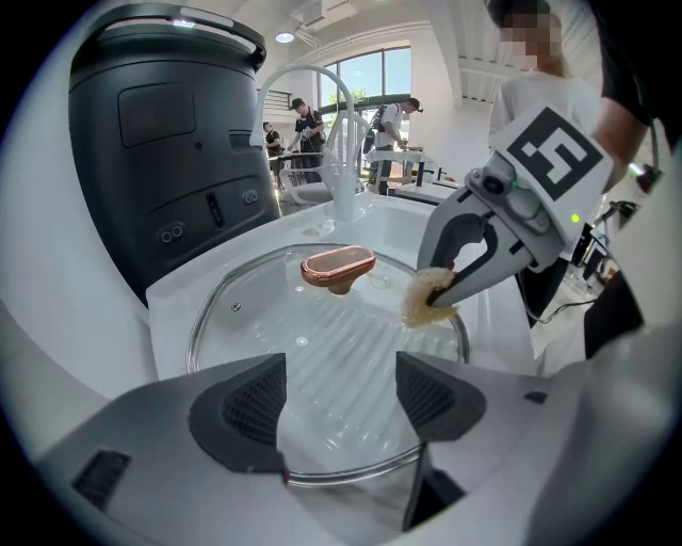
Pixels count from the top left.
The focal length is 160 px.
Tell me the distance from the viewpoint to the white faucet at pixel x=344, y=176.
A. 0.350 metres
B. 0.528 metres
A. 0.350 metres
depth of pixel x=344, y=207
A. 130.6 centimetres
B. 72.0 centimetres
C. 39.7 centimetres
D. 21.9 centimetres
C. 39.7 centimetres
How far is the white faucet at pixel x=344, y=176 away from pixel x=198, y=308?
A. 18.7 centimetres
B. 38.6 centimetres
B. 38.6 centimetres
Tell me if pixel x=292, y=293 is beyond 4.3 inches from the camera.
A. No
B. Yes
B. Yes
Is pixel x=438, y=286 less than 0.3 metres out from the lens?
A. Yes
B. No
A. Yes
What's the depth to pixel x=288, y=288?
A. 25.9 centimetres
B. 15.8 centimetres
A. 25.9 centimetres
